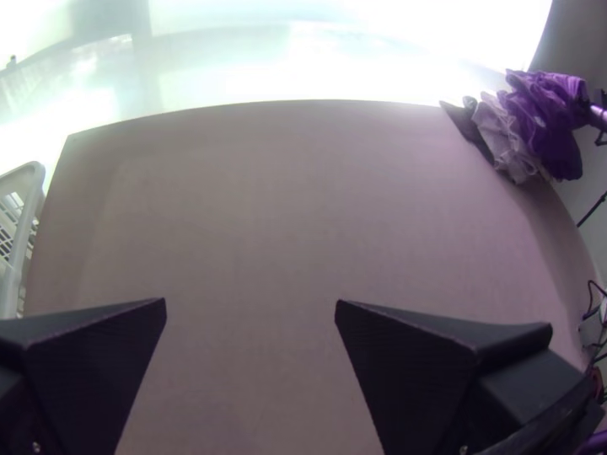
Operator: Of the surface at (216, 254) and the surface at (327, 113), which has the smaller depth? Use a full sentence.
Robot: Between the surface at (216, 254) and the surface at (327, 113), the one that comes first in depth is the surface at (216, 254).
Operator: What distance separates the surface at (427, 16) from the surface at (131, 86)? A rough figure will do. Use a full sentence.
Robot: The surface at (131, 86) lies at a distance from the surface at (427, 16) of about 77cm.
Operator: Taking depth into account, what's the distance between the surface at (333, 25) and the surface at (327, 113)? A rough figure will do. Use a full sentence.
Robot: The Euclidean distance from the surface at (333, 25) to the surface at (327, 113) measures 24cm.
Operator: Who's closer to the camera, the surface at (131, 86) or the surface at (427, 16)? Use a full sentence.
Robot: Comparing how far the surface at (131, 86) and the surface at (427, 16) are from the camera, the nearer is the surface at (131, 86).
